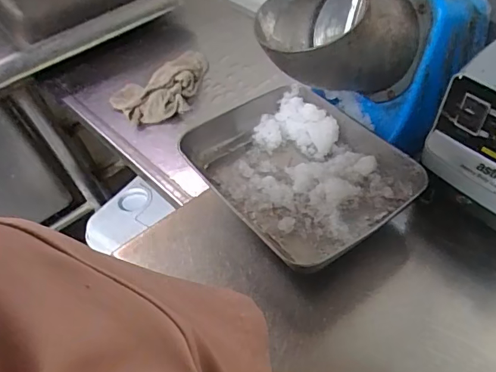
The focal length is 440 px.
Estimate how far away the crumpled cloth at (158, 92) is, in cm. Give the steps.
Endpoints: (114, 109), (205, 58)
Real size ≈ 20.0 cm
Size in the image = √((205 - 114)² + (109 - 58)²) = 104 px
Depth = focal length × real size / size in the image = 440 × 20.0 / 104 = 84.6 cm
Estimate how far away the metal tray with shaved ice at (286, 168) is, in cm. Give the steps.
Endpoints: (236, 106), (368, 238)
Real size ≈ 22.6 cm
Size in the image = √((368 - 236)² + (238 - 106)²) = 187 px
Depth = focal length × real size / size in the image = 440 × 22.6 / 187 = 53.2 cm
